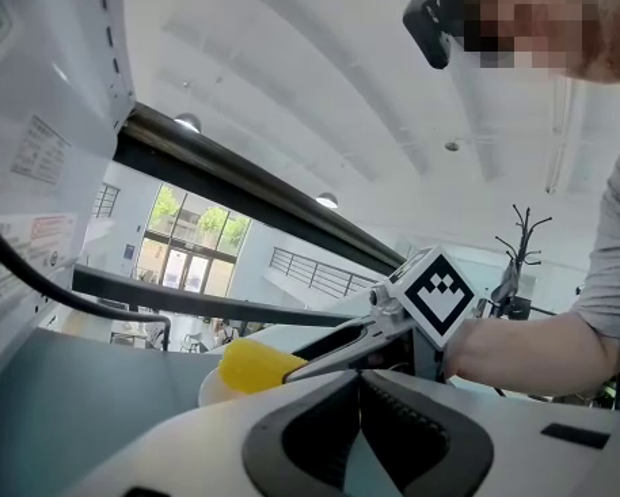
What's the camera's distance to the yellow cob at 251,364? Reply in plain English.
I'd say 17 centimetres.
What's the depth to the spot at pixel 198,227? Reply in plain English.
The depth is 684 centimetres.
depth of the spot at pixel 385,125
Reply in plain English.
318 centimetres.
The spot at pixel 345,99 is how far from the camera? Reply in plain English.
316 centimetres.
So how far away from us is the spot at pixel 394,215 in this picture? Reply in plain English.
Close to 462 centimetres.
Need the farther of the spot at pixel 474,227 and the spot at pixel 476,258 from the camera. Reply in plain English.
The spot at pixel 476,258, by depth.
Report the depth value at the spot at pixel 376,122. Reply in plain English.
Somewhere near 336 centimetres.
